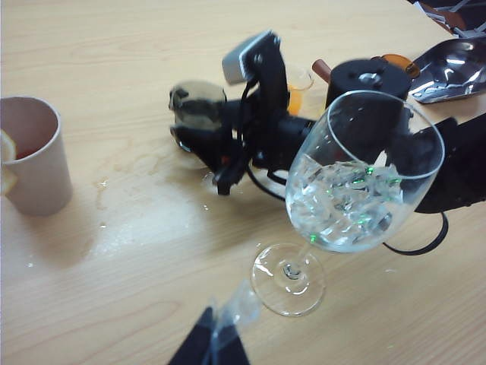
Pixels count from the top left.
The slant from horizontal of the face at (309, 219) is 63°.
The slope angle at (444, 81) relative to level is 10°.
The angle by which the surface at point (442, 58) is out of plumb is 56°.
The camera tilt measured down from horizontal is 52°.
